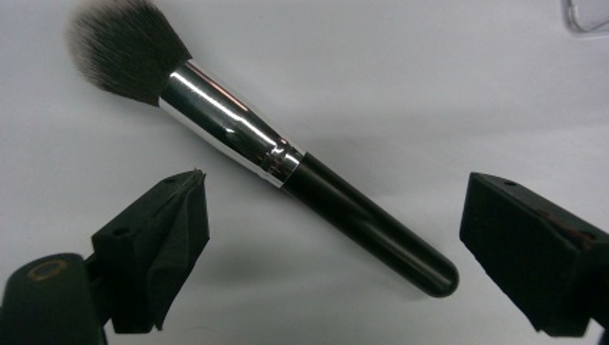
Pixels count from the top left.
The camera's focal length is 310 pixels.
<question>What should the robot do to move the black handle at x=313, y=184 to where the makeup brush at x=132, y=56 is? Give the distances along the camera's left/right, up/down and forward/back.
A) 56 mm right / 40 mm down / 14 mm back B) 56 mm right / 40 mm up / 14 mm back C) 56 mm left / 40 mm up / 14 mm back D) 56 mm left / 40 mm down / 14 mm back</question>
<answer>C) 56 mm left / 40 mm up / 14 mm back</answer>
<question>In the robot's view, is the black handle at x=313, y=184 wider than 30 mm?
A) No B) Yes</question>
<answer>A) No</answer>
